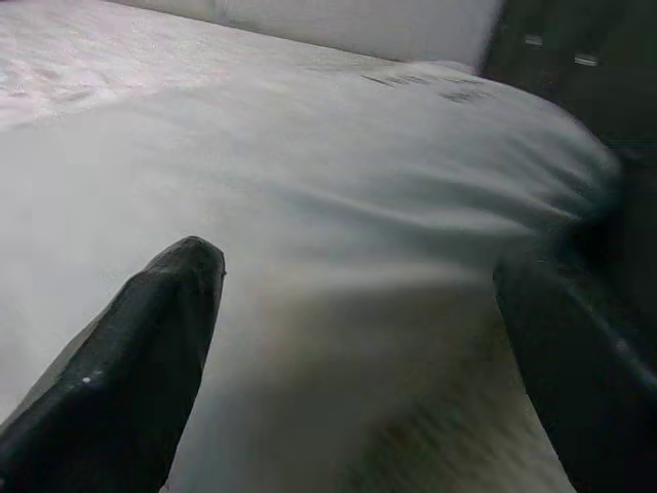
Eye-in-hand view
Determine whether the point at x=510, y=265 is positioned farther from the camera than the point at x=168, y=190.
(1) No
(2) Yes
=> 1
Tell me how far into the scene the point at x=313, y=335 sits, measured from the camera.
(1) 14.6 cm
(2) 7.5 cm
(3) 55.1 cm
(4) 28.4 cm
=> 1
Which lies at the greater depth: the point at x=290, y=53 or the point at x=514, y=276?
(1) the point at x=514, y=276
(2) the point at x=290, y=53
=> 2
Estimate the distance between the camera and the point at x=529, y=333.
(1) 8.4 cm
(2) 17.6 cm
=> 1
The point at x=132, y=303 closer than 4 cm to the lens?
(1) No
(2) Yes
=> 1
